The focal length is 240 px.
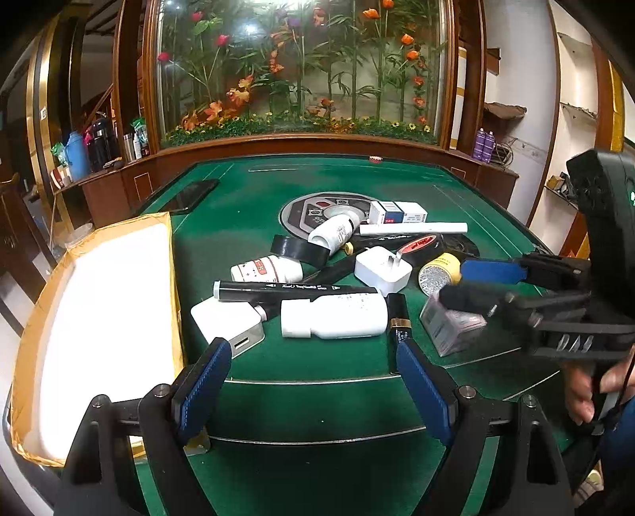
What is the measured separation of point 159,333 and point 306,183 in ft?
1.311

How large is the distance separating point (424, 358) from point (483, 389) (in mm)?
124

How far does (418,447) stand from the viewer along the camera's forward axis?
12.1cm

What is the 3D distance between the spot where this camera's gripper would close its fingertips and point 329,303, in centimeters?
5.2

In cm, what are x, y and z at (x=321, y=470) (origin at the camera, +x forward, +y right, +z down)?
(11.3, 0.4, 12.0)

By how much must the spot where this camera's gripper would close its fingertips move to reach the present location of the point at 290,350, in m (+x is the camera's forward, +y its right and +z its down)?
(0.054, -0.018, 0.025)

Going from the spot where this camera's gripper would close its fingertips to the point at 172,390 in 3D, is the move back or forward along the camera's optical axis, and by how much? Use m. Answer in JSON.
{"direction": "back", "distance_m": 0.062}

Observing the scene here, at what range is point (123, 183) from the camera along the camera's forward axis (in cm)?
106.5

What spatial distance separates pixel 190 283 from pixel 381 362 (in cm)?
20.6

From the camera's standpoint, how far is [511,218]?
0.409 metres

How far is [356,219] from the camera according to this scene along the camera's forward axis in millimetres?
305

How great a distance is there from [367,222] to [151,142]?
1.494m

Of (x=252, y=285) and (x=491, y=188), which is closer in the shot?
(x=252, y=285)

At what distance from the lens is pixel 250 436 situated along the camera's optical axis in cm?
12.8

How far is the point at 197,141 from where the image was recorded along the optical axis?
1.164 meters

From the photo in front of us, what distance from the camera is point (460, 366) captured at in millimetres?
167

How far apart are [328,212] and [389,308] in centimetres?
21.7

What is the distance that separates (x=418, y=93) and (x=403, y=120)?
22.4cm

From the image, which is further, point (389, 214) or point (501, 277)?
point (389, 214)

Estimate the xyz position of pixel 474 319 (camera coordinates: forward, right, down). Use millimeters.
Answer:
(158, 126, 36)

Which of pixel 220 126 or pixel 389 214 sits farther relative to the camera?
pixel 220 126

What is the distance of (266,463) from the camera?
11.5cm

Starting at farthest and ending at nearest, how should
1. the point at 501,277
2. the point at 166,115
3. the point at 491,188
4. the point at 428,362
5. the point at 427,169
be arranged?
the point at 491,188, the point at 166,115, the point at 427,169, the point at 501,277, the point at 428,362

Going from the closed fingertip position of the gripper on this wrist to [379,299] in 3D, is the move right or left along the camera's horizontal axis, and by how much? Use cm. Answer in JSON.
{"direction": "right", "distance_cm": 5.1}

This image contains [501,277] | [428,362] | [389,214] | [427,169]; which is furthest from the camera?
[427,169]

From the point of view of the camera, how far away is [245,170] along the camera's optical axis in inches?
22.14

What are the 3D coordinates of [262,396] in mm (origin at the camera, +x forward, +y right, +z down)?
(152, -35, 86)
